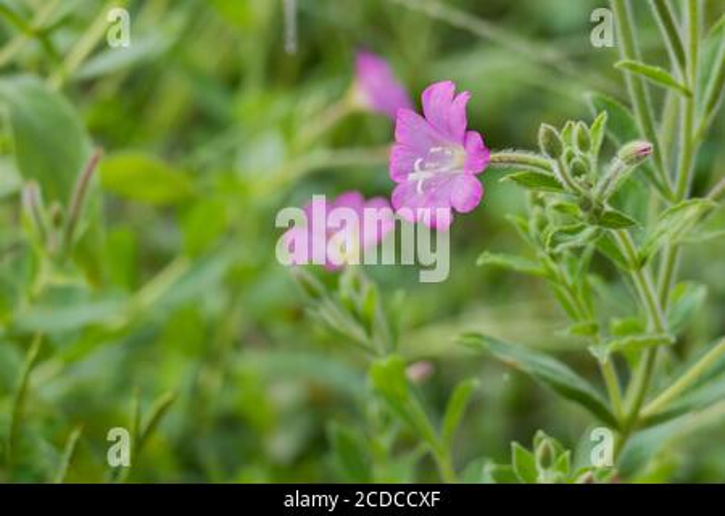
distance point (451, 121) and the great willowherb flower at pixel (437, 158)
Use cm. Tell me briefly.
1 centimeter
Out of point (350, 257) and point (451, 121), which one is the farther away? Answer in a sentence.
The more distant is point (350, 257).
Which of point (182, 310) and the great willowherb flower at pixel (437, 158) is at the greater distance from the camera? Answer in a sentence.
I'd go with point (182, 310).
What is the Euclidean distance between point (182, 310) and point (287, 165) in cm? Tell me briefly.
approx 5 centimeters
camera to point (287, 165) distance pls
Use cm. Answer in a sentence.
That's 45 centimeters.
